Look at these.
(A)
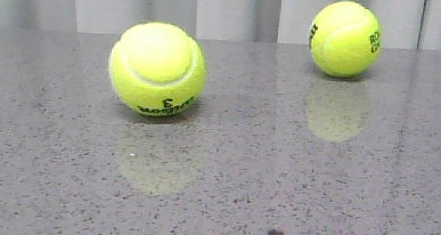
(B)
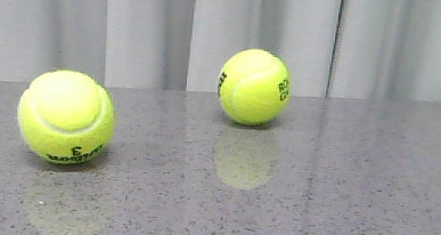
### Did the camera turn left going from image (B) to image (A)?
yes

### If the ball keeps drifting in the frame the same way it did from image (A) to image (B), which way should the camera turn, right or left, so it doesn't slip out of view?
left

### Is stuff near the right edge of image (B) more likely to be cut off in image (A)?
yes

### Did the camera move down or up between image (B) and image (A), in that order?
down

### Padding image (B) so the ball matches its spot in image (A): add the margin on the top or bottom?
bottom

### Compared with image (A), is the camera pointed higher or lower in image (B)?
higher

